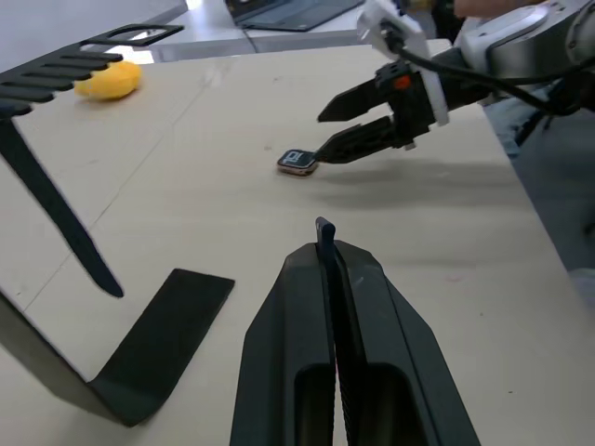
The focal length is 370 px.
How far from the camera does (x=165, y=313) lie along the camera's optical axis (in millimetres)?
268

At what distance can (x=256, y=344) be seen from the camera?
0.212 feet

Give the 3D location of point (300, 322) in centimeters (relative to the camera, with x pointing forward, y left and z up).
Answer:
(6.4, -0.2, -1.8)

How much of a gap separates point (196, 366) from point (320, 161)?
0.208m

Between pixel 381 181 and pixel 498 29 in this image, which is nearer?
pixel 498 29

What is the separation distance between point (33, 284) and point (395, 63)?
1.186ft

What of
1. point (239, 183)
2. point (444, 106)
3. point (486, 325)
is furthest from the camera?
point (239, 183)

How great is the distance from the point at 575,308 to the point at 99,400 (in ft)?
0.961

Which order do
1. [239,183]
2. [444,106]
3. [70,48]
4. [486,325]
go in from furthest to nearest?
[239,183]
[444,106]
[486,325]
[70,48]

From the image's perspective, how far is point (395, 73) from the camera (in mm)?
292

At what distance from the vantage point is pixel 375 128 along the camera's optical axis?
314mm

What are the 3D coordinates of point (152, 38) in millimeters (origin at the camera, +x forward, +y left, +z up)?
(165, 62, 84)

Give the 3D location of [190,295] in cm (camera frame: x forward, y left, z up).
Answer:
(27.9, 7.7, -5.5)

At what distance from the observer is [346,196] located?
347mm

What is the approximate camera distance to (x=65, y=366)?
0.575 feet

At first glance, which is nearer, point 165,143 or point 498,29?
point 498,29

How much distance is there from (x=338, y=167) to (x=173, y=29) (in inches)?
9.35

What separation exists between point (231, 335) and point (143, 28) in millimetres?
189

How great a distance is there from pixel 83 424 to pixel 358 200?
265mm

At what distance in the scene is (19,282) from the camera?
320mm

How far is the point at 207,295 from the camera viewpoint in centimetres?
27.7

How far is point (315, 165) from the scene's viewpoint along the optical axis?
1.256 ft
